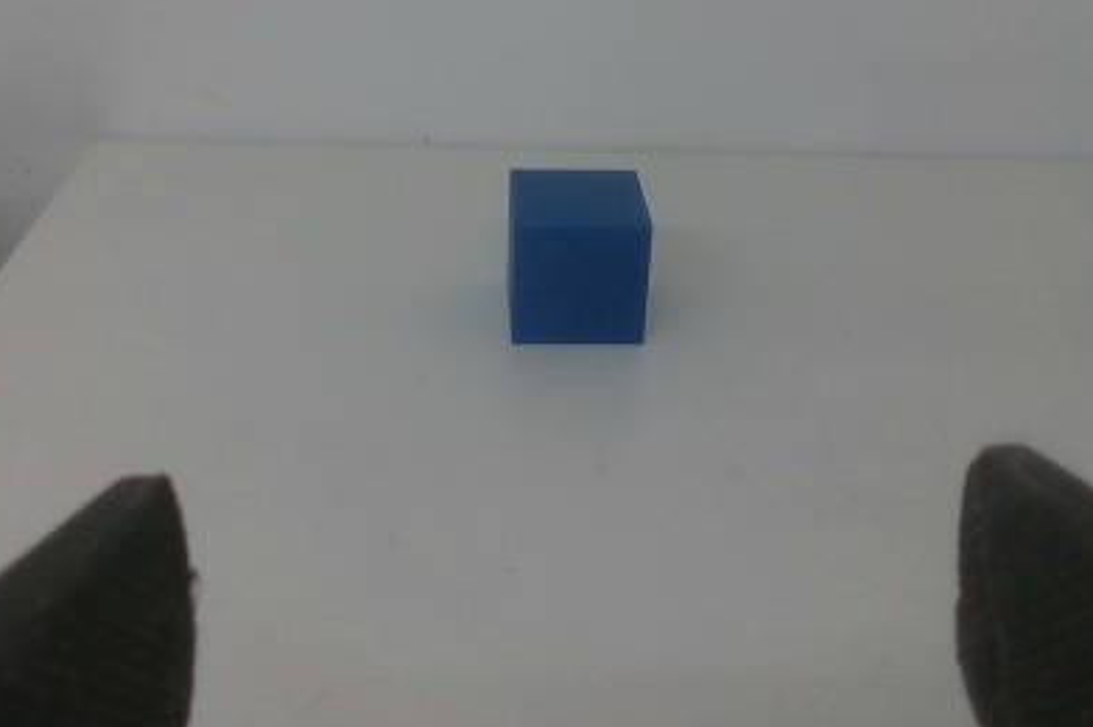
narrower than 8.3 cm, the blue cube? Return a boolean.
true
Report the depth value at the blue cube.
46.9 cm
